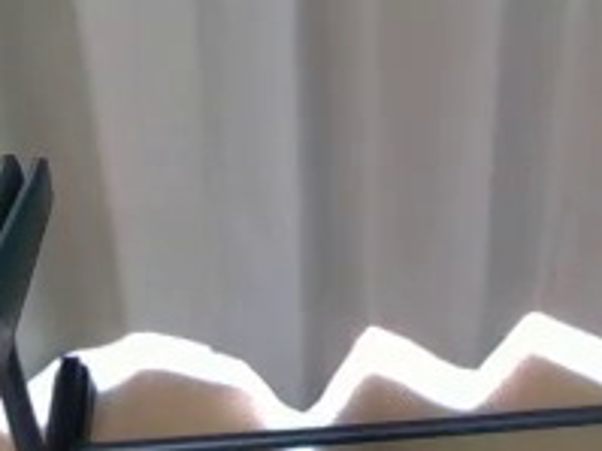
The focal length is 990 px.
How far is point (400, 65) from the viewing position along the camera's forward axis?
2.749ft

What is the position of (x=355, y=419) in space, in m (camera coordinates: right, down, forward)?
(0.055, 0.197, 1.019)

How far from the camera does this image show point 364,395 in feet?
3.43

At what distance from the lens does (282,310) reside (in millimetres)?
923

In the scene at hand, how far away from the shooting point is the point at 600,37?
83.6cm

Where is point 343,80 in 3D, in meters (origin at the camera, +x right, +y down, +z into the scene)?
(0.035, -0.123, 0.840)

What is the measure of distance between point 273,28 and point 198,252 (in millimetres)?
309

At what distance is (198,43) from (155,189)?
17.5 centimetres

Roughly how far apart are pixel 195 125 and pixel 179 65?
0.193ft

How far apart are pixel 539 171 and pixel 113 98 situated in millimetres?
394

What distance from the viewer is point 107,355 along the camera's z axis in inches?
42.13

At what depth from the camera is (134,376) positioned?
107.5 centimetres

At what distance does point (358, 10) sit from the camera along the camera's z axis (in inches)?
31.84

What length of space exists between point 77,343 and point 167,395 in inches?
4.27

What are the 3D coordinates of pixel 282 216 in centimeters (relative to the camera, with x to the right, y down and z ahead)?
(-1.5, -0.8, 84.5)

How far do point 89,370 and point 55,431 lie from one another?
3.60 inches

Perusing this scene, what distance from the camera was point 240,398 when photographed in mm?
1044

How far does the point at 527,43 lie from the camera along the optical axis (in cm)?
81.9
